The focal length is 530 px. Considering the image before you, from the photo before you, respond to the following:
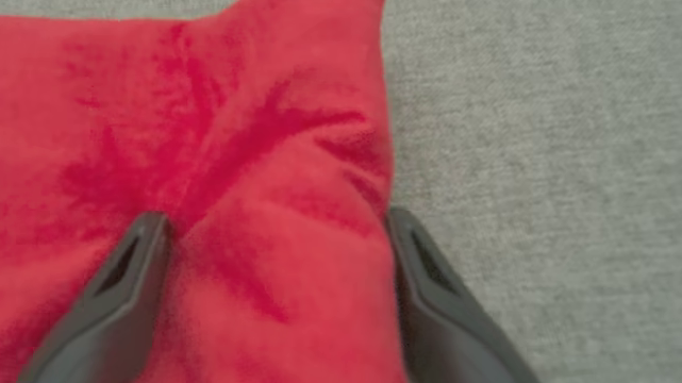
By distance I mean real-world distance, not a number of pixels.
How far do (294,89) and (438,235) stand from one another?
1.54 inches

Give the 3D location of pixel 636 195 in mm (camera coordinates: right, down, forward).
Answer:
(55, 1, 108)

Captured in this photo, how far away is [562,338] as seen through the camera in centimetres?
9.3

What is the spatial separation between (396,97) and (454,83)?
0.014 metres

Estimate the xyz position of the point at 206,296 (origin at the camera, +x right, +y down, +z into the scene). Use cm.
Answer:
(-2.4, 1.9, 9.1)

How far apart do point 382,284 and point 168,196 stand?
0.158 ft

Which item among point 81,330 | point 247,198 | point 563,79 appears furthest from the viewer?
point 563,79

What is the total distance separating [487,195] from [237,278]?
51mm

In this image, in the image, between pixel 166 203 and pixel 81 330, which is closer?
pixel 81 330

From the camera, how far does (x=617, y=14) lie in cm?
13.8

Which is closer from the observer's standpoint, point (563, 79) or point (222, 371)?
point (222, 371)

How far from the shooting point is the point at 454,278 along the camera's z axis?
0.091 meters

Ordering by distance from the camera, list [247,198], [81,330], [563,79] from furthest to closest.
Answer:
1. [563,79]
2. [247,198]
3. [81,330]

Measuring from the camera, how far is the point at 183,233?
0.103 metres

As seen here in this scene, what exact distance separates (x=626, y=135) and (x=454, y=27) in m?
0.047

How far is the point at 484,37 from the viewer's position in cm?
13.5

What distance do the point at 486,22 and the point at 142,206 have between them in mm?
95

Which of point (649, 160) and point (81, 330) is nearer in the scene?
point (81, 330)

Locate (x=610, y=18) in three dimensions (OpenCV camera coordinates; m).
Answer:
(0.064, -0.042, 0.137)

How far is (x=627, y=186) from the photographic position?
0.357 feet

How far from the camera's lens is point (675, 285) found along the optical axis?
97 millimetres

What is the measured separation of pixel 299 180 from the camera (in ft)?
0.309

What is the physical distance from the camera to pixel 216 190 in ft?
0.341
